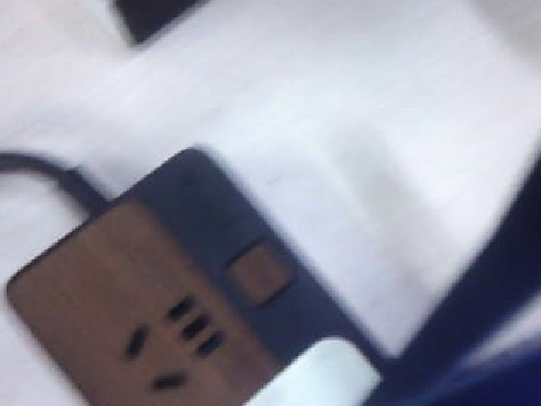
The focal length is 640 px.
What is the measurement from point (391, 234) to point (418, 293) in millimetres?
22

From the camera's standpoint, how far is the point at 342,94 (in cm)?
22.7

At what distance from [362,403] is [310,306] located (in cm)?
8.0

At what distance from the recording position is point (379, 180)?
22.1 cm

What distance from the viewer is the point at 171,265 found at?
7.20 inches

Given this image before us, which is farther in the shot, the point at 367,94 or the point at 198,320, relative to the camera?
the point at 367,94

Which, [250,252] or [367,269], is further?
[367,269]

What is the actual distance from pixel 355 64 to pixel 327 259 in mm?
71

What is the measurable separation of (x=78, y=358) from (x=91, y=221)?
0.038 meters

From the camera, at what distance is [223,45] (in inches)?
9.04

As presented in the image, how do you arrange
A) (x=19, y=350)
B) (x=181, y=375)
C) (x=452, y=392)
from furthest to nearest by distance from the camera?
(x=19, y=350), (x=181, y=375), (x=452, y=392)

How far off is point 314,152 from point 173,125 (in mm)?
49

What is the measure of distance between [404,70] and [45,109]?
123mm

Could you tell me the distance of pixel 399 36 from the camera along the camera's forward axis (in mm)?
231

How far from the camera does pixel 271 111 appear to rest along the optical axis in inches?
8.87

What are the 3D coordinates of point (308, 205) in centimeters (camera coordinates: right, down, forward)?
(1.3, 0.1, 21.9)

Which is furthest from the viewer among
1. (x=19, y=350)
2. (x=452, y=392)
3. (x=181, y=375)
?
(x=19, y=350)

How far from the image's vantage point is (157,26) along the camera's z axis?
0.747ft

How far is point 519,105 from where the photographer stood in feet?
0.743

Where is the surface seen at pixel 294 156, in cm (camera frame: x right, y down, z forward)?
(0.8, -1.6, 22.2)

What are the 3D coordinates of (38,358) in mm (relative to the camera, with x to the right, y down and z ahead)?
(-72, 49, 208)

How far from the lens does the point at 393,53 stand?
230 millimetres

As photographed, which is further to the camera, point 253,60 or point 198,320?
point 253,60
